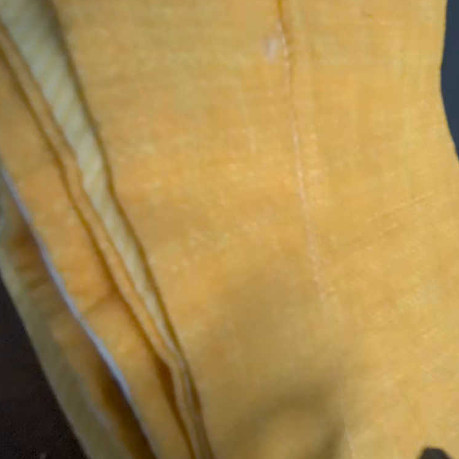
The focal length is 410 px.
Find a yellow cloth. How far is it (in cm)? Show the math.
Pixel: (291, 310)
Edges: (7, 286), (446, 125)
Span in pixels = sqrt((446 - 7)**2 + (286 - 125)**2) = 468 px
Physical span ~ 12.6 cm
Distance from the camera = focal length * physical span / span in pixels = 410 * 12.6 / 468 = 11.0 cm
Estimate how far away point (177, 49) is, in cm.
7.8
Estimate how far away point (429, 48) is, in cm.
12.5
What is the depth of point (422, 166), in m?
0.128
